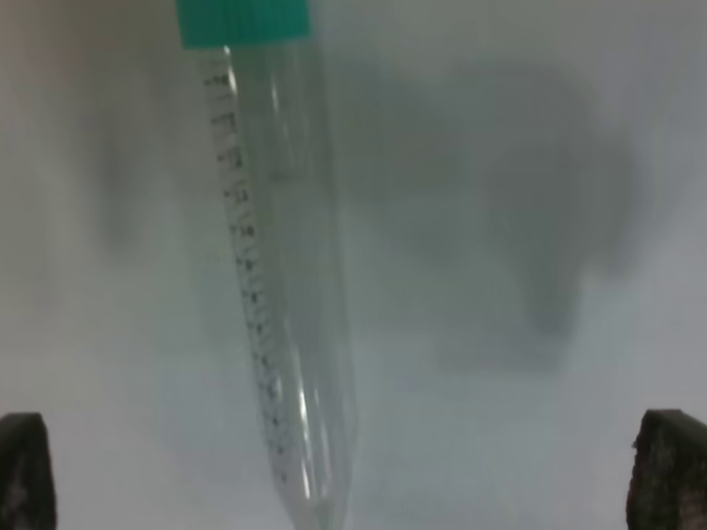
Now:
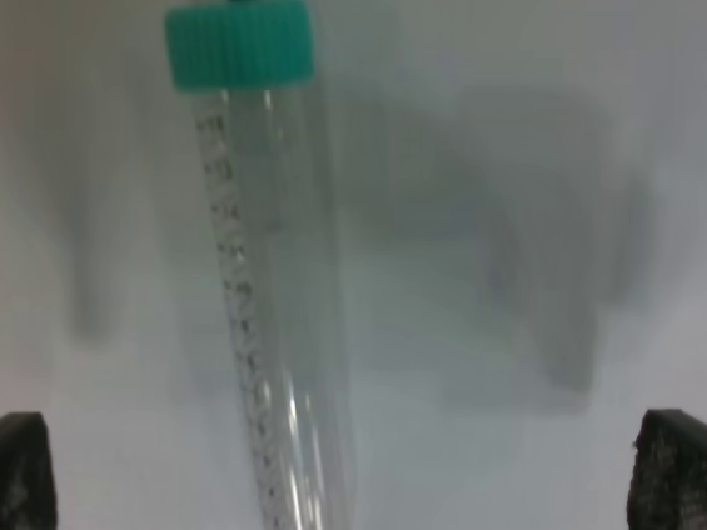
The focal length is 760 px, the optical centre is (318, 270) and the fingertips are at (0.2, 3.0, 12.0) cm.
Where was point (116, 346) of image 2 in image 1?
[129, 286]
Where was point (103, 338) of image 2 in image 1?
[116, 275]
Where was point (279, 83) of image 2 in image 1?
[278, 40]
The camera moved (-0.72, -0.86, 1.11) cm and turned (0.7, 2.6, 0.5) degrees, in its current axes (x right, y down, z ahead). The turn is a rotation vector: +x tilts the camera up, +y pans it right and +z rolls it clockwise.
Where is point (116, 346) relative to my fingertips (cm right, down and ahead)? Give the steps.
Same point in image 1: (129, 286)
Lens distortion: small
Corrected for the turn = (129, 286) rotated by (-0.7, -2.6, -0.5) degrees = (92, 297)
Shift in y = 297 - 346 = -49 px
Pixels from centre = 297 - 270 = 27 px
Depth = (focal length · move down - pixels from centre · move ahead) / shift = (760 · (-0.86) - 27 · 1.11) / (-49) = (-653.6 - 29.97) / (-49) = -683.57 / (-49) = 14.0 cm
Right of the camera = (x - centre x) · depth / focal length = (116 - 318) · 14.0 / 760 = -3.7 cm
Down from the camera = (y - centre y) · depth / focal length = (346 - 270) · 14.0 / 760 = 1.4 cm
From the fingertips = (right, down, depth) - fingertips = (-3.7, 1.4, 14.0) - (0.2, 3.0, 12.0) = (-3.9, -1.6, 2.0) cm
Between the fingers? no
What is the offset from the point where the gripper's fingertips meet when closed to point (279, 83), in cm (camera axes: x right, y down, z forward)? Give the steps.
Same point in image 1: (278, 40)
Lens distortion: small
Corrected for the turn = (278, 40) rotated by (-0.7, -2.6, -0.5) degrees = (242, 50)
Shift in x = 242 - 279 = -37 px
Pixels from centre = 242 - 318 = -76 px
Depth = (focal length · move right - pixels from centre · move ahead) / shift = (760 · (-0.72) - (-76) · 1.11) / (-37) = (-547.2 - (-84.36)) / (-37) = -462.84 / (-37) = 12.5 cm
Right of the camera = (x - centre x) · depth / focal length = (279 - 318) · 12.5 / 760 = -0.6 cm
Down from the camera = (y - centre y) · depth / focal length = (83 - 270) · 12.5 / 760 = -3.1 cm
From the fingertips = (right, down, depth) - fingertips = (-0.6, -3.1, 12.5) - (0.2, 3.0, 12.0) = (-0.8, -6.1, 0.5) cm
Between the fingers? no
